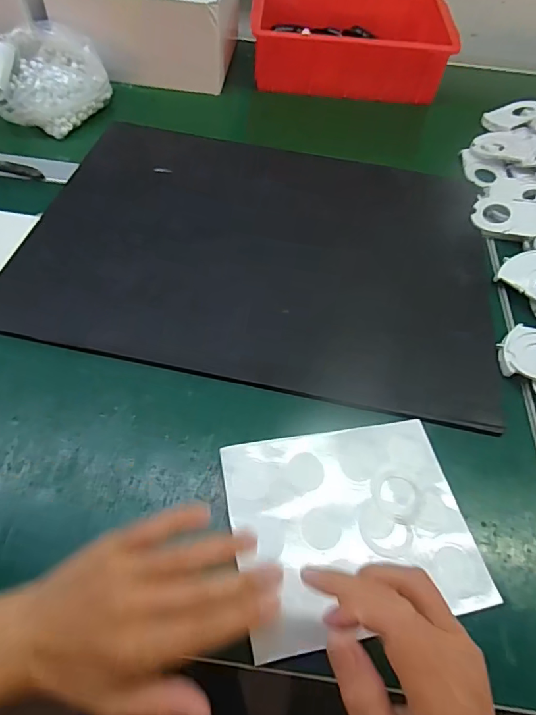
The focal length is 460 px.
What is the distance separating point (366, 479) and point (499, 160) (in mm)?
485

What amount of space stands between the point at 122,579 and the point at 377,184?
19.85 inches

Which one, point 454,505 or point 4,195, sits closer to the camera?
point 454,505

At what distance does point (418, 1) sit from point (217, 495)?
2.651ft

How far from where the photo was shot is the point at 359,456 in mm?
371

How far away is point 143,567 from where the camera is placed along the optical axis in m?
0.26

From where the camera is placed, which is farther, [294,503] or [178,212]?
[178,212]

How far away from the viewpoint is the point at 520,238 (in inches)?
20.55

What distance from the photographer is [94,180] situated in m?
0.53

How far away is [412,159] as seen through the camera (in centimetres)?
75.2

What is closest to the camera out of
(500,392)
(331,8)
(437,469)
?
(437,469)

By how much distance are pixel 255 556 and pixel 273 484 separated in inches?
3.20

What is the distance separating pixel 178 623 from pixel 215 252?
0.36 metres

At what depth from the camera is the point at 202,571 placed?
0.839 feet

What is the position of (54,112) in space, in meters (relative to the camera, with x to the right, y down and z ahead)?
(-0.282, -0.322, 0.589)

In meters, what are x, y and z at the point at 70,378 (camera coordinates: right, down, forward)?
(-0.173, 0.018, 0.397)

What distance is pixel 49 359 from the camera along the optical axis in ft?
1.33

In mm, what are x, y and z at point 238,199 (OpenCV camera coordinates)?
(-36, -186, 538)

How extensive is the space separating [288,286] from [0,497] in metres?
0.32

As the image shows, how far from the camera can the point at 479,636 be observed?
1.021ft

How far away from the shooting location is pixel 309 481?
0.35 meters

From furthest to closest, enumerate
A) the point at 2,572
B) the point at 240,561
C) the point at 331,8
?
1. the point at 331,8
2. the point at 2,572
3. the point at 240,561

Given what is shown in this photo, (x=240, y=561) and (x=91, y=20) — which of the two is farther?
(x=91, y=20)
